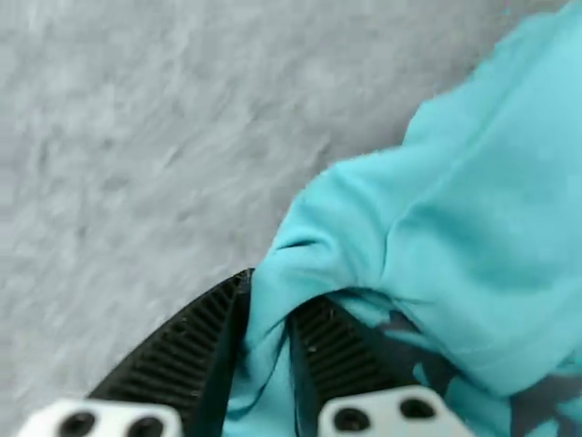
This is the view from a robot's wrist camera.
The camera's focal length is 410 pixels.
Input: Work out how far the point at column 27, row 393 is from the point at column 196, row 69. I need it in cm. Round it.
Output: 14 centimeters
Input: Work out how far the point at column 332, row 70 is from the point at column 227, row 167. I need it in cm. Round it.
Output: 5 centimeters
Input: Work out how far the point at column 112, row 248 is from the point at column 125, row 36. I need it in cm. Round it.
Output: 8 centimeters
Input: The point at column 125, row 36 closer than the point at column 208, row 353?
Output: no
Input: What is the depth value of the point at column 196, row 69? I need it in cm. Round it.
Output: 15 centimeters
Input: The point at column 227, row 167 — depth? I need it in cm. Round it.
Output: 15 centimeters
